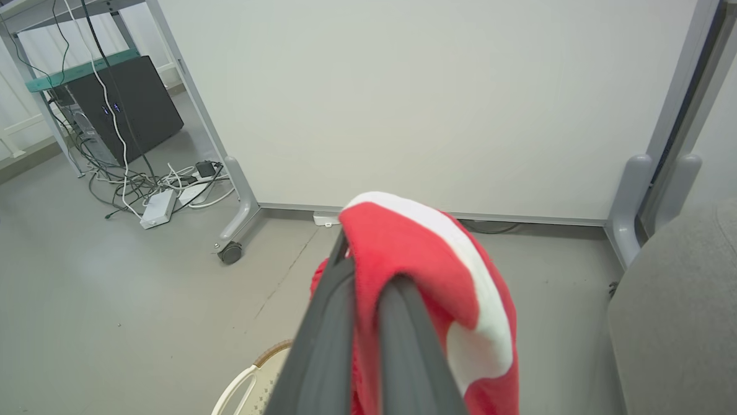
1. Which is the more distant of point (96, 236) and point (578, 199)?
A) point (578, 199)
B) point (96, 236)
B
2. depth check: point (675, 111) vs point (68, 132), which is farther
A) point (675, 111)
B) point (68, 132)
B
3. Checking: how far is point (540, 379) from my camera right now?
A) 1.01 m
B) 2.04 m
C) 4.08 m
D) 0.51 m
D
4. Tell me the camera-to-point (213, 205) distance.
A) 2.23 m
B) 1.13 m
B
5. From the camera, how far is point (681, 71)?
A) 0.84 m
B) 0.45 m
B
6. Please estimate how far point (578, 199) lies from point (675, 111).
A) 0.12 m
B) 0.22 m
B
